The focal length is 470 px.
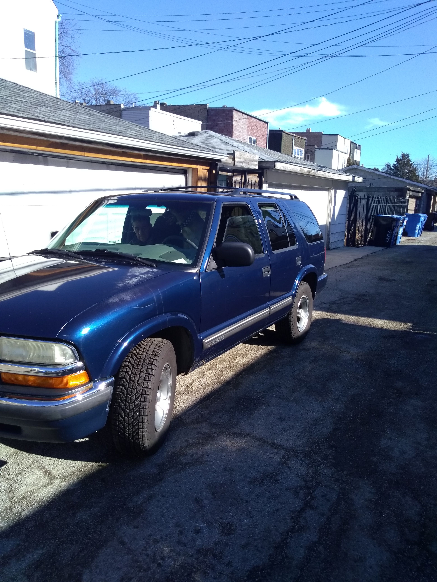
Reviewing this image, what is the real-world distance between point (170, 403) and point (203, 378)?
140 centimetres

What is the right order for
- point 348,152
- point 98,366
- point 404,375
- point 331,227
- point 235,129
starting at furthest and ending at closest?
point 348,152
point 235,129
point 331,227
point 404,375
point 98,366

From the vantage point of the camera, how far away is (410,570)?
2.49m

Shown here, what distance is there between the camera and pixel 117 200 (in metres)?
4.73

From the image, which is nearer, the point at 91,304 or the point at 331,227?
the point at 91,304

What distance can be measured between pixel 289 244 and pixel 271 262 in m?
0.66

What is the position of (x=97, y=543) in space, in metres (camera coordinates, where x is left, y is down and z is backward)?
(0.68, 1.41, -2.62)

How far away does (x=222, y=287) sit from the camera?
13.6ft

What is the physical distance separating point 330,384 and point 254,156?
7924 millimetres

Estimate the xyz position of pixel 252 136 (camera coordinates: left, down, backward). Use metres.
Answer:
(-2.67, -11.98, -36.38)

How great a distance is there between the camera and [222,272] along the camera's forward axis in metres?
4.15

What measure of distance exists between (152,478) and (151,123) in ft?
71.7

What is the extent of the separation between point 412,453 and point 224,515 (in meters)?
1.68

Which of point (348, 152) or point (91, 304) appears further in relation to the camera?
point (348, 152)

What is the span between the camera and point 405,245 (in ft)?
70.5

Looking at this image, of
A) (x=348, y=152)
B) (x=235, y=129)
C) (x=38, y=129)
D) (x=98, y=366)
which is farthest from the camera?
(x=348, y=152)

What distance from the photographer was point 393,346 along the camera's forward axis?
6402 millimetres

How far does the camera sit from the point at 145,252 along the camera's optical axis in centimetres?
409

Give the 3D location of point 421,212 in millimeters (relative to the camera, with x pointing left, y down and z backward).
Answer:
(-17134, -6654, -39594)

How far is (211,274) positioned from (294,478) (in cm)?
174

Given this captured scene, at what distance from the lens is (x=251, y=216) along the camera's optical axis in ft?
16.2

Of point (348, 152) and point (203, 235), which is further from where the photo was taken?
point (348, 152)

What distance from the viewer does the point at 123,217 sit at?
15.1 feet
